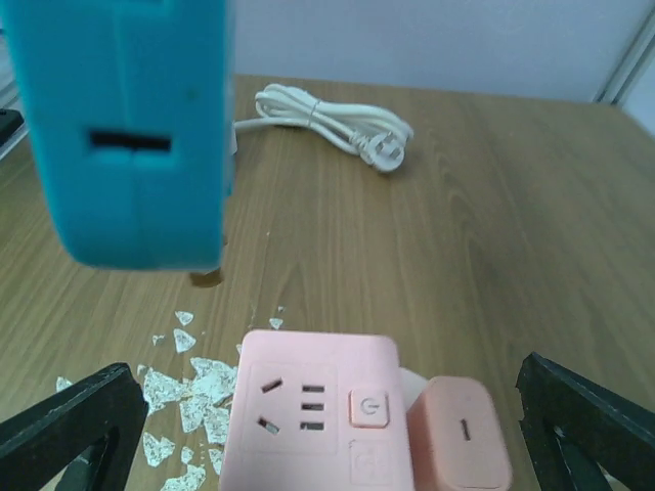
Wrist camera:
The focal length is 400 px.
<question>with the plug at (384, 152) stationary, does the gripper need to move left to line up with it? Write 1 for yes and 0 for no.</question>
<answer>0</answer>
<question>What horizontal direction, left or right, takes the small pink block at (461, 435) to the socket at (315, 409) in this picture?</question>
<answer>left</answer>
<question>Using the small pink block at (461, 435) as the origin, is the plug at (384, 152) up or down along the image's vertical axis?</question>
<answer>up</answer>
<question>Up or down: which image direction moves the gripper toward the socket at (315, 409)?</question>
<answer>down</answer>
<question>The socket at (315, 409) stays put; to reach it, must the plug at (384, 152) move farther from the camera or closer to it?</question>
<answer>closer</answer>
